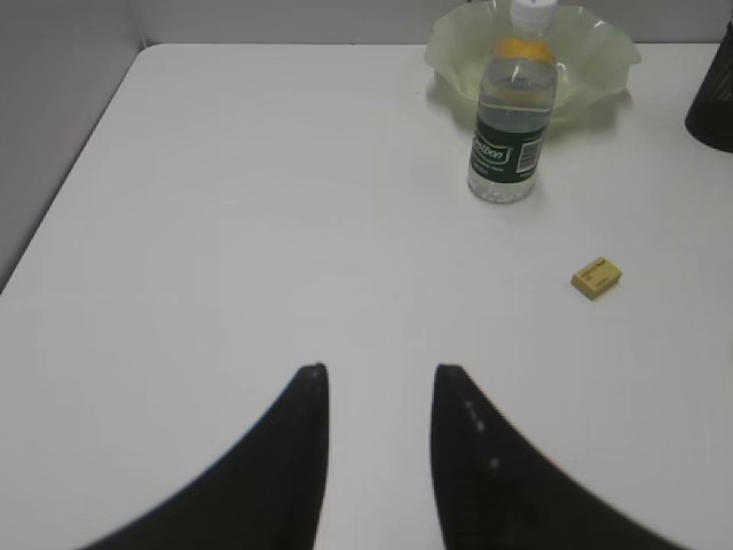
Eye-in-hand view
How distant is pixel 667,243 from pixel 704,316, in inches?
about 2.9 inches

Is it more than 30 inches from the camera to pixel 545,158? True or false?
false

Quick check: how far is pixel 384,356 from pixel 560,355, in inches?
about 4.9 inches

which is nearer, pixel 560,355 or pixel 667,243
pixel 560,355

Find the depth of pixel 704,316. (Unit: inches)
about 16.5 inches

